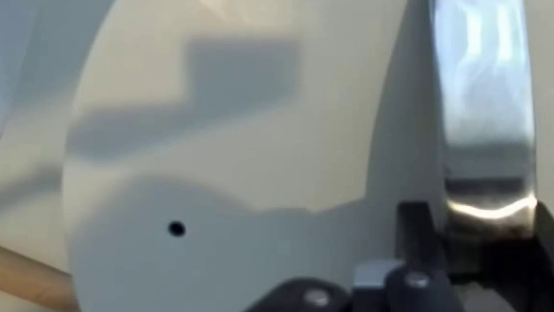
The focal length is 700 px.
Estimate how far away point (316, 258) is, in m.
0.188
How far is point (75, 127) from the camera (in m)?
0.178
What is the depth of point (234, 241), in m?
0.186
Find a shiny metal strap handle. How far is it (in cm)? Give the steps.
Position in the image: (479, 31)
Edges: (436, 69), (530, 64)
Span in the image = √((530 - 436)² + (69 - 64)²) = 94 px
Actual span ≈ 2.1 cm
Depth = focal length · actual span / span in the image = 700 · 2.1 / 94 = 15.6 cm
